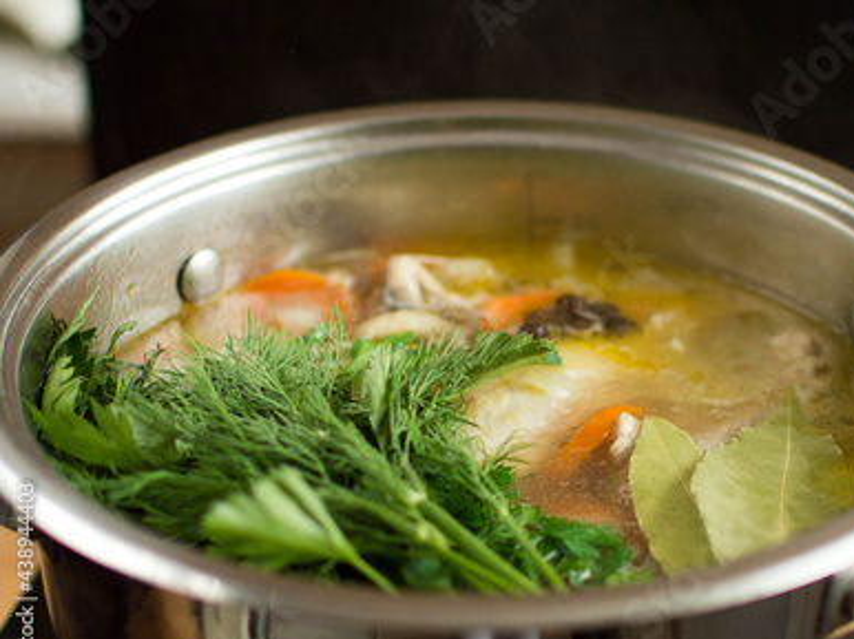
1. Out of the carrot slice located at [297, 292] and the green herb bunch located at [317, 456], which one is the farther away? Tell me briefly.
The carrot slice.
